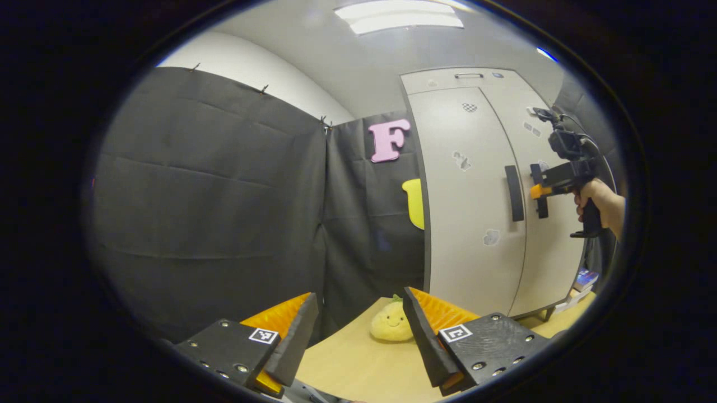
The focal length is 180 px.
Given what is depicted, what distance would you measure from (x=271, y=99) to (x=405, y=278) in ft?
3.954

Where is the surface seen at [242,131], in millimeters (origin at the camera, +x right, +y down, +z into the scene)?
(-431, -312, 517)

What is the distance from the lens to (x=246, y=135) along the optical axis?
1.763ft

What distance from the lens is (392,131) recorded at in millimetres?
875

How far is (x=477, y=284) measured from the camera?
0.923 feet

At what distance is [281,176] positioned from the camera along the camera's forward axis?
0.704 meters

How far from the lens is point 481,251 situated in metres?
0.290

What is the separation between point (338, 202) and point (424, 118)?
67.4cm

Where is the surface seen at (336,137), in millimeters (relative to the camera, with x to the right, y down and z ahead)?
(-129, -455, 995)

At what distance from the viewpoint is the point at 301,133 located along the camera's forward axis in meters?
0.832

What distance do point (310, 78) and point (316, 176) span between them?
1245mm

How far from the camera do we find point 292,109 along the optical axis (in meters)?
0.764

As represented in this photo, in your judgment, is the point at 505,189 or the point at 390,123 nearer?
the point at 505,189

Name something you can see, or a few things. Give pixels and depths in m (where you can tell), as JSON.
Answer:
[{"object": "bench", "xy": [359, 364]}, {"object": "yellow plush toy", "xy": [390, 323], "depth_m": 0.422}]

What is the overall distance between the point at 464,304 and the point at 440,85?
62.2cm

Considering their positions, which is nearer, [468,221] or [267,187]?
[468,221]

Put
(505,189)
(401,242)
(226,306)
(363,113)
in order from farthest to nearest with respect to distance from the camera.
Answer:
1. (363,113)
2. (401,242)
3. (226,306)
4. (505,189)

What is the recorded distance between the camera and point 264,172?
0.622 m
